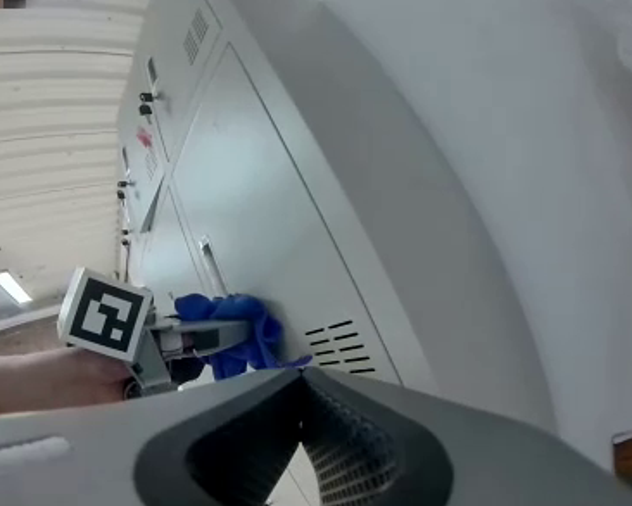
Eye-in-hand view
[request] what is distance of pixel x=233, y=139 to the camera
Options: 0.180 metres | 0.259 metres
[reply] 0.259 metres
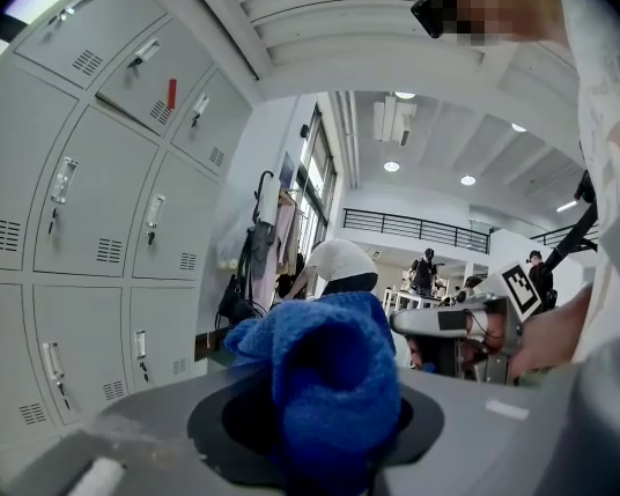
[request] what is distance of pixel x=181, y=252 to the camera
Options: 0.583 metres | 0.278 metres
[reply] 0.583 metres
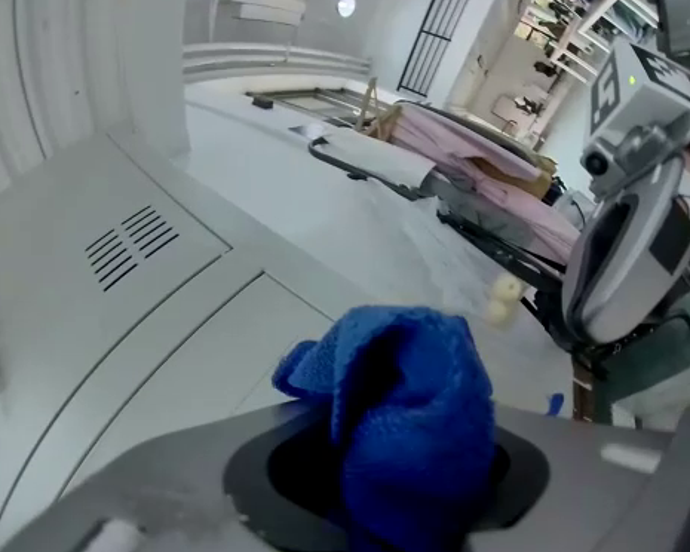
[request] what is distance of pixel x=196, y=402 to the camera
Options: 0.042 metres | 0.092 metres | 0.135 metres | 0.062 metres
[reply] 0.092 metres
